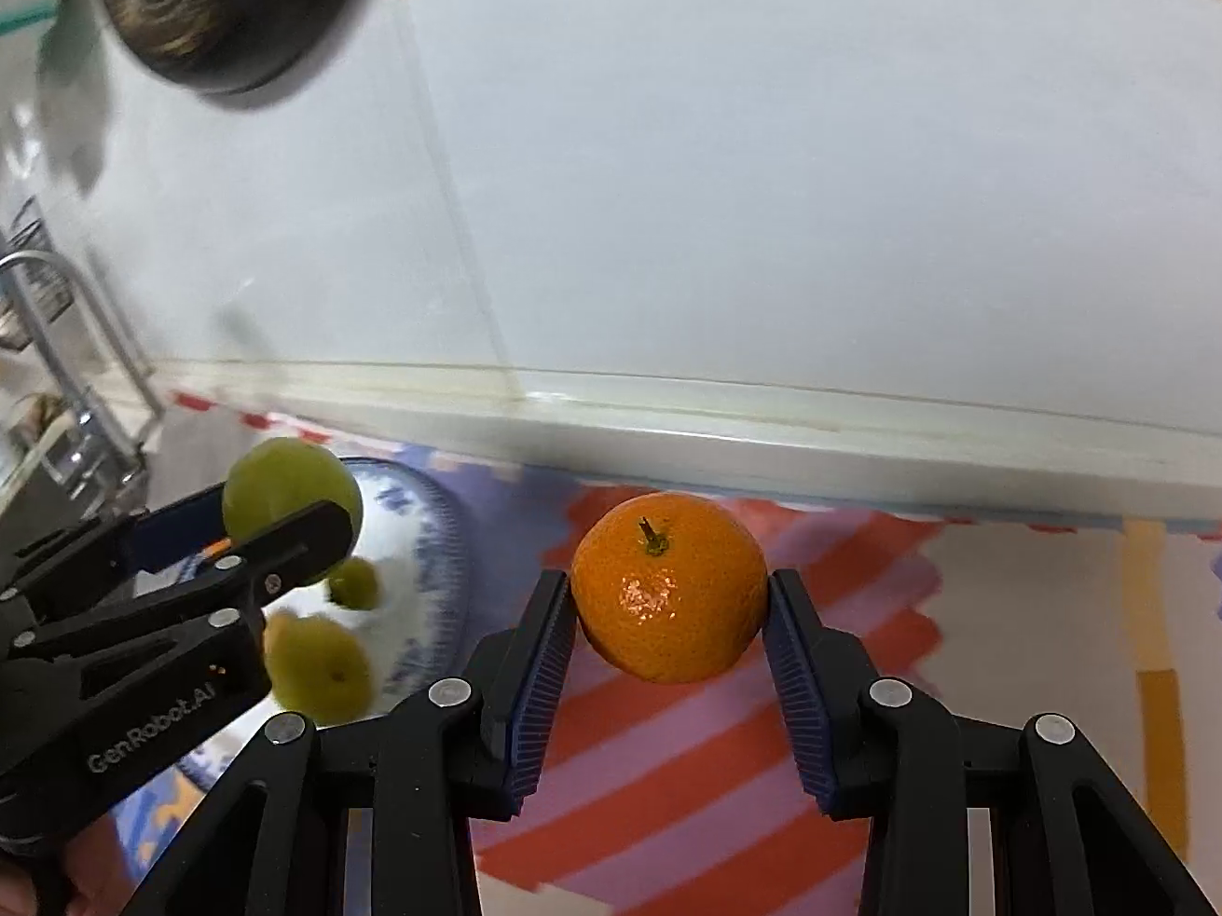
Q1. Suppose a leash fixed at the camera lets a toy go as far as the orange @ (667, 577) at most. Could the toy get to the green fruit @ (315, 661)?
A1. no

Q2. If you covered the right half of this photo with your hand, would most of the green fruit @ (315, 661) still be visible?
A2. yes

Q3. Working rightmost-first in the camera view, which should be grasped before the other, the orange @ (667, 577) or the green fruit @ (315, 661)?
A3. the orange

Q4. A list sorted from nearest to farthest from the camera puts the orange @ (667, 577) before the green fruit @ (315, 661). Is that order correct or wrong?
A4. correct

